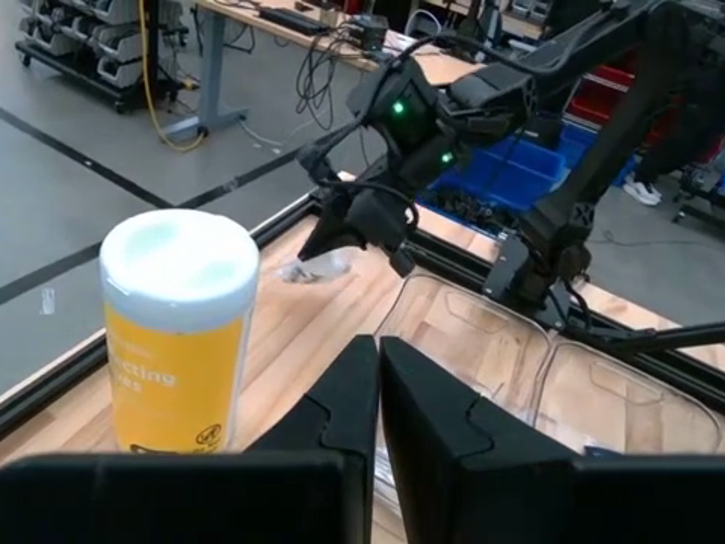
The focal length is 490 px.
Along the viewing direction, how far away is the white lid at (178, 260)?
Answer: 0.319 m.
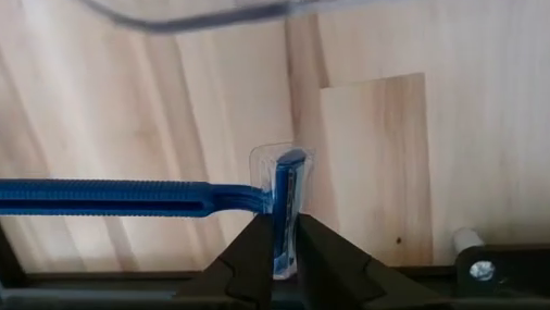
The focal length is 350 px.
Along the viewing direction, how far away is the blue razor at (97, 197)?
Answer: 0.099 m.
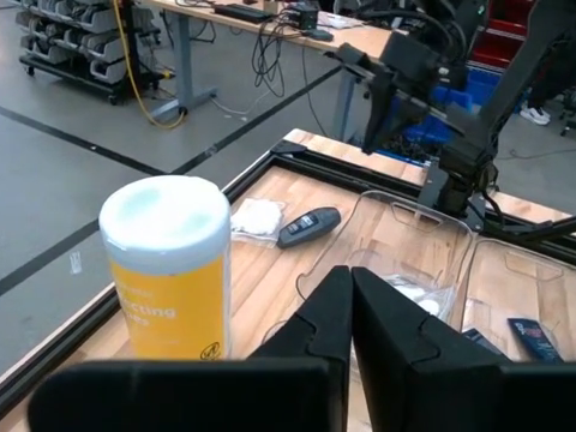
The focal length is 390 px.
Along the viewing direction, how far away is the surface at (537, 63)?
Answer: 0.561 m.
